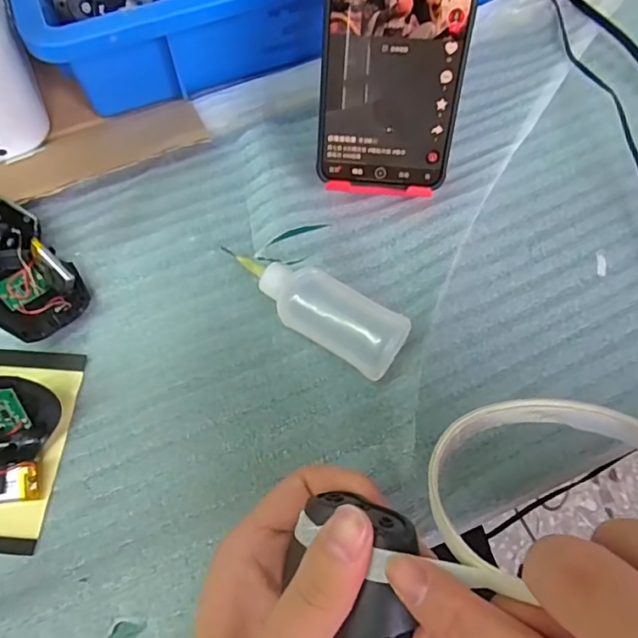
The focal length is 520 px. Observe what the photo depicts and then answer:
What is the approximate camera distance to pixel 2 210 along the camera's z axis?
318 mm

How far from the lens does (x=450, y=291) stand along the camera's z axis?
30.6 cm

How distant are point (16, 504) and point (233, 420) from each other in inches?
4.54

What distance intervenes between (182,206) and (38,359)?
0.433 ft

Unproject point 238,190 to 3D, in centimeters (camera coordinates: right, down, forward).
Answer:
(-5.4, -8.6, 35.0)

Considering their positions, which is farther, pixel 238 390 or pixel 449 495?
pixel 238 390

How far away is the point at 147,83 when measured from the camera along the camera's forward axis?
1.239 ft

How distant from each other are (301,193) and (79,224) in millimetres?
148

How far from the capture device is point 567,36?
0.410 meters

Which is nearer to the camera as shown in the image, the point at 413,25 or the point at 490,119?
the point at 413,25

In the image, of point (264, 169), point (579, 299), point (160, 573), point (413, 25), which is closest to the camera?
point (160, 573)

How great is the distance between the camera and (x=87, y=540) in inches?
9.84

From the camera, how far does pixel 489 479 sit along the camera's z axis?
0.264 metres

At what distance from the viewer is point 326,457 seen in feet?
0.883

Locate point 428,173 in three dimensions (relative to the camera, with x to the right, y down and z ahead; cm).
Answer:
(6.5, -8.7, 31.5)

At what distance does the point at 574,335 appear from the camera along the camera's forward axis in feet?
0.988

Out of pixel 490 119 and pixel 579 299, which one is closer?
pixel 579 299

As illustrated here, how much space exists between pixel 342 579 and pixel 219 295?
0.652ft

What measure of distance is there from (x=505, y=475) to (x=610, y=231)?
0.176 meters

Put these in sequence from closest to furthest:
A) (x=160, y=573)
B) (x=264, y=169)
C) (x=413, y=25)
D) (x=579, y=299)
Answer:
(x=160, y=573) < (x=413, y=25) < (x=579, y=299) < (x=264, y=169)

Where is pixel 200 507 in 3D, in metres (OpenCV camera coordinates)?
(-0.060, 0.095, 0.257)

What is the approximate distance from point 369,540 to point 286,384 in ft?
0.462

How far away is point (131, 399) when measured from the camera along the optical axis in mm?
285
